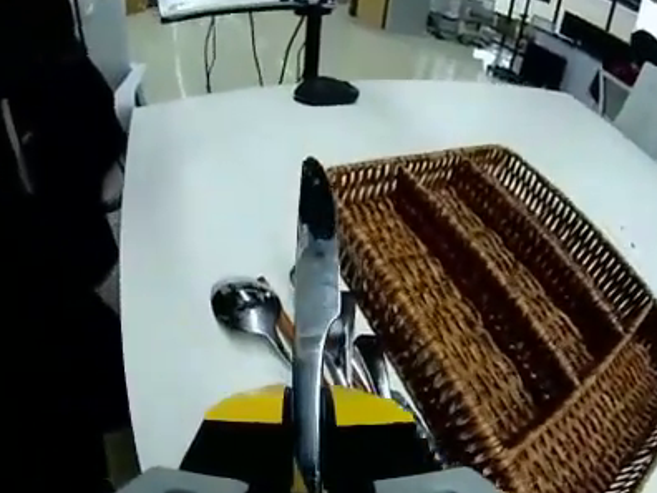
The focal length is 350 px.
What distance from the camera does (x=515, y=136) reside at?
522 millimetres

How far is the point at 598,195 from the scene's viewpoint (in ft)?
1.42

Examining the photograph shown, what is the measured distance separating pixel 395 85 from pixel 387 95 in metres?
0.07

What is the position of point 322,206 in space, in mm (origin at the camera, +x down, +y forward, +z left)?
(-16, 144, 2)

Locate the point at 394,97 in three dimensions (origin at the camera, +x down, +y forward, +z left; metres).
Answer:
(-0.255, 0.558, -0.116)

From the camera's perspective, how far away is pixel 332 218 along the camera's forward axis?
14.1 centimetres

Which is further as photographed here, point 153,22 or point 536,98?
point 153,22

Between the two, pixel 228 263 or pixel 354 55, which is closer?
pixel 228 263

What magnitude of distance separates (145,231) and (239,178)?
4.57 inches

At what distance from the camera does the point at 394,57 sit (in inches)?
136.70

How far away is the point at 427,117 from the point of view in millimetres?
519

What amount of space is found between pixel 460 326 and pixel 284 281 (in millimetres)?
141

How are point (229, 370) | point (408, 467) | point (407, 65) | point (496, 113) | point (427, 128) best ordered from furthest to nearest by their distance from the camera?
point (407, 65) → point (496, 113) → point (427, 128) → point (229, 370) → point (408, 467)

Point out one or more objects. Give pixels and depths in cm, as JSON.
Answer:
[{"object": "knife", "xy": [314, 299], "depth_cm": 13.1}]

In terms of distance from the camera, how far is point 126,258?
0.27 m

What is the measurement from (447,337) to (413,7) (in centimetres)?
530.8

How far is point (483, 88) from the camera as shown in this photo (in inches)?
27.08

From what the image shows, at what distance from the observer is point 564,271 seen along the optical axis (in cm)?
25.9
